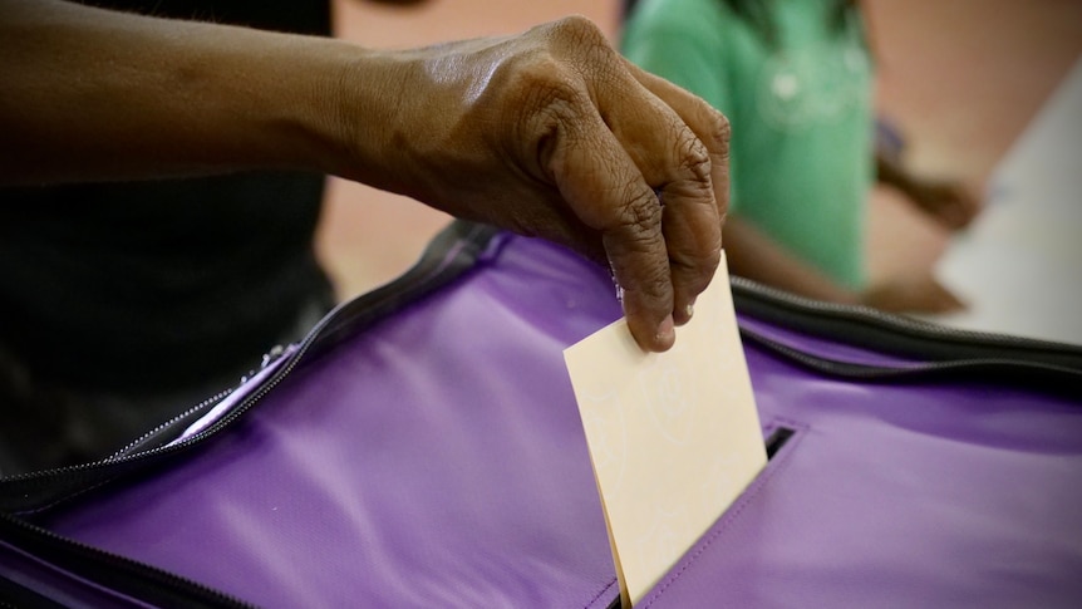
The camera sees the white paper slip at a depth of 474 mm.
